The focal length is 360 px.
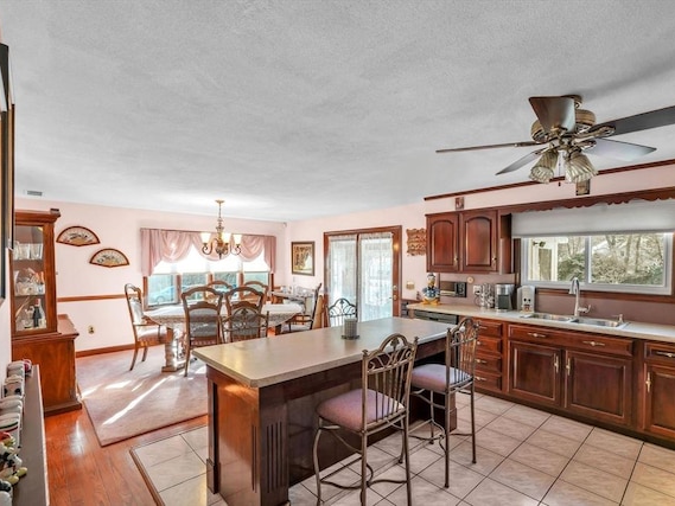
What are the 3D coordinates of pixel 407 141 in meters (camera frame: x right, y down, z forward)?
(0.49, -0.78, 2.49)

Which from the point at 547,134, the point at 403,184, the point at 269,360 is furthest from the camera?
the point at 403,184

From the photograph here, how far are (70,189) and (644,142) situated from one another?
555 centimetres

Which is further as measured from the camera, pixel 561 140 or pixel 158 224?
pixel 158 224

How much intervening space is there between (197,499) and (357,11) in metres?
2.70

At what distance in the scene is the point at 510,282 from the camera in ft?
13.5

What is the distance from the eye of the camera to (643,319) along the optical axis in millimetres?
3210

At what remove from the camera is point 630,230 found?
10.6 feet

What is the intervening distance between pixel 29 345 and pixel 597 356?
195 inches

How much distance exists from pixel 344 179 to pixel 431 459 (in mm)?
2551

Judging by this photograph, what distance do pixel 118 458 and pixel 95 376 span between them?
2.25m

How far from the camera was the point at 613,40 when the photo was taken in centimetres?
134

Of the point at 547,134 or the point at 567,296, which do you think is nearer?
the point at 547,134

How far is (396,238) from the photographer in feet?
17.6

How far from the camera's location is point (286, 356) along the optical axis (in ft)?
7.21

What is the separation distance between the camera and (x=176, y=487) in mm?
2357

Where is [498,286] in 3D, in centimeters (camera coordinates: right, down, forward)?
(185, 38, 407)

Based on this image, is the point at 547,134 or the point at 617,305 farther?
the point at 617,305

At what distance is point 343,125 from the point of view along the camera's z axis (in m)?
2.22

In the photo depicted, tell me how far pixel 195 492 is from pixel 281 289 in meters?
5.06

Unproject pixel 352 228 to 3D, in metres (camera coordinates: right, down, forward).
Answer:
(0.27, -0.42, 6.12)

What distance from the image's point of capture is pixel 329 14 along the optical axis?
124 centimetres

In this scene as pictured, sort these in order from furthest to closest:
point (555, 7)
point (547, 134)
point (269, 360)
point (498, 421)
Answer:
1. point (498, 421)
2. point (269, 360)
3. point (547, 134)
4. point (555, 7)
